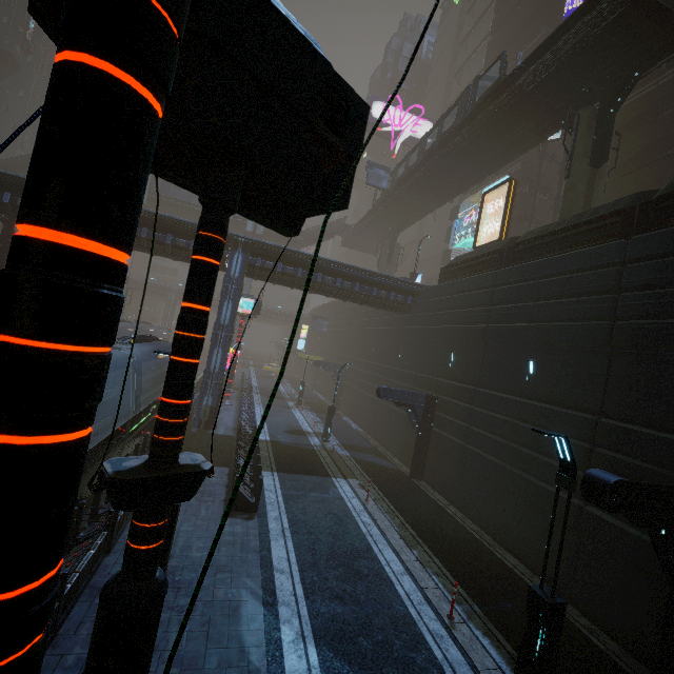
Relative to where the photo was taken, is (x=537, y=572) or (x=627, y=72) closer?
(x=537, y=572)

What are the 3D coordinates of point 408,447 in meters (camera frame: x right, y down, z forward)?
(4.64, 7.18, 21.98)

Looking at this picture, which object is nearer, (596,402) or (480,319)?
(596,402)

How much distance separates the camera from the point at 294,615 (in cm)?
806

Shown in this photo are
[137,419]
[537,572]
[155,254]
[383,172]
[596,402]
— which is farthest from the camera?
[383,172]

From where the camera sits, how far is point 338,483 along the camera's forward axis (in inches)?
650

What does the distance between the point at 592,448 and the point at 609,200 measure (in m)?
20.9

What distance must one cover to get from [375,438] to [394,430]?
347cm

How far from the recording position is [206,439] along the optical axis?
19078mm

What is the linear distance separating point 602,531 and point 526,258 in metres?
11.4

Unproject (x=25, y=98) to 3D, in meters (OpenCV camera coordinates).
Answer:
(-51.54, -39.50, 55.81)

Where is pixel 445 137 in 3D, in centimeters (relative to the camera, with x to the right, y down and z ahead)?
(834, -1528, 2580)

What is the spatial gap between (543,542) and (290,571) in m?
9.04

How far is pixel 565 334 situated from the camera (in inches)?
496

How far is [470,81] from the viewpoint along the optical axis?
55.0 meters

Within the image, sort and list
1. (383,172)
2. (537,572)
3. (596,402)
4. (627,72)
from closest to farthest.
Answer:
(596,402)
(537,572)
(627,72)
(383,172)

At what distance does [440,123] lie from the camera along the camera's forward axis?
28.0 metres

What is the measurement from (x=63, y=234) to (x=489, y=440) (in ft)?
55.3

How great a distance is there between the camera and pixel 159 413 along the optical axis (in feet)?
10.3

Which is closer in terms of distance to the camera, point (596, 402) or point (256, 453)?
point (596, 402)

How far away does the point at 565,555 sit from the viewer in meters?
11.2

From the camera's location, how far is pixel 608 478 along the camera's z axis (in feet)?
23.1

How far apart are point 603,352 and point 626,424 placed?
2.46 metres
